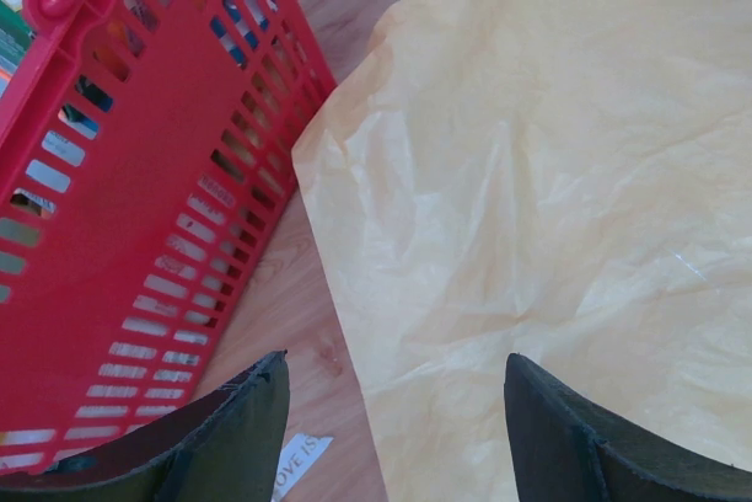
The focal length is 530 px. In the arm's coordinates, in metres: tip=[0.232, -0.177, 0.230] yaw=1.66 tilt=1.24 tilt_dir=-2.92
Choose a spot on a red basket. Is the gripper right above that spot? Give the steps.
Red basket: pixel (48, 319)
Going straight down, the gripper lands at: (512, 427)
Gap right in the picture ≈ -0.220 m
Gap up in the picture ≈ 0.047 m
Picture right, in the arm's axes = (cos(yaw), sin(yaw)) = (cos(1.66), sin(1.66)) = (-0.089, 0.996)
Picture up, in the arm's axes = (-sin(yaw), cos(yaw)) = (-0.996, -0.089)
Move = gap right * picture right + gap up * picture up = -0.220 * (-0.089, 0.996) + 0.047 * (-0.996, -0.089) = (-0.027, -0.223) m
New position = tip + move = (0.232, -0.177) + (-0.027, -0.223) = (0.205, -0.400) m
Length of the move = sqrt((-0.027)^2 + (-0.223)^2) = 0.225 m
Lined up (within 0.02 m)? 0.225 >= 0.02, so no
